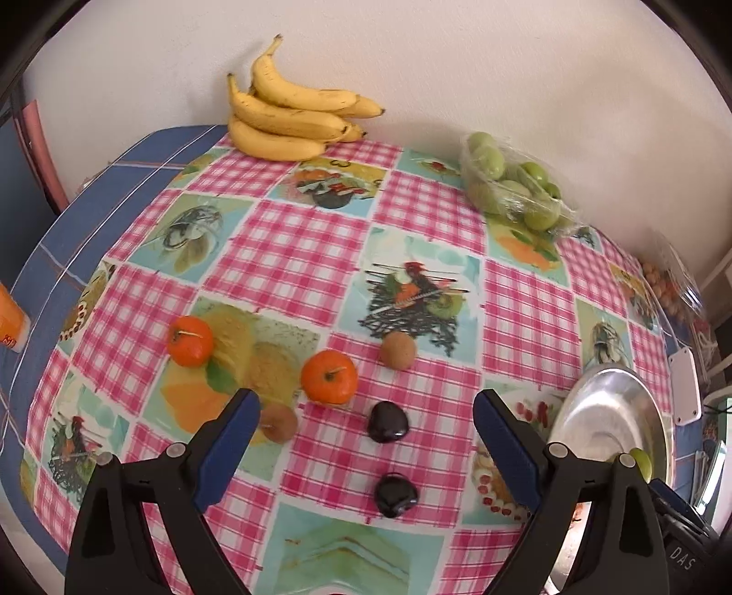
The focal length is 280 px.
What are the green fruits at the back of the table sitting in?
A clear plastic container or bag

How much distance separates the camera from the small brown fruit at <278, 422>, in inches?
6.1

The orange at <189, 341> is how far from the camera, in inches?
6.5

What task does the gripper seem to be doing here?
It seems to be picking up fruit from the table, perhaps to sort it into a dish.

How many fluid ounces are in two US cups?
16 fluid ounces

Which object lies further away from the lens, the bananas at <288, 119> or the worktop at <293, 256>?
bananas

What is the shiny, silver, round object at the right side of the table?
It is a metal bowl or dish.

